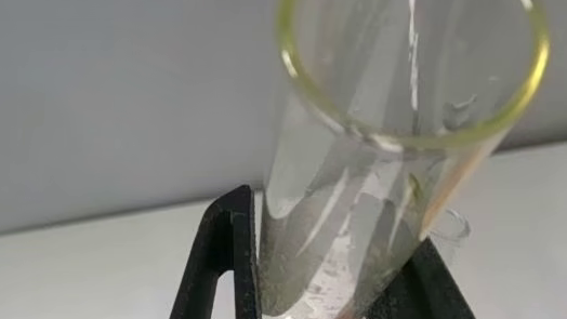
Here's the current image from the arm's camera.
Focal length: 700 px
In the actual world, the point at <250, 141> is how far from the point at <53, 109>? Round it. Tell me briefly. Just about 12 centimetres.
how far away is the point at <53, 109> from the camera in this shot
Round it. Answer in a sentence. I'd say 39 centimetres.
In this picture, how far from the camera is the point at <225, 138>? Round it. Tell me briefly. About 42 centimetres from the camera.
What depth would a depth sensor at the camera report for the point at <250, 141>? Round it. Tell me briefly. Maybe 42 centimetres.
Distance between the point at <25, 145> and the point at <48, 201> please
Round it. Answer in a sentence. They're about 6 centimetres apart.
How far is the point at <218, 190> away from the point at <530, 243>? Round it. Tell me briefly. About 20 centimetres apart.
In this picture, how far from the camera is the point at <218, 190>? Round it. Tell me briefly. Around 46 centimetres.
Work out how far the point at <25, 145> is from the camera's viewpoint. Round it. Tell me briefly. 41 centimetres.
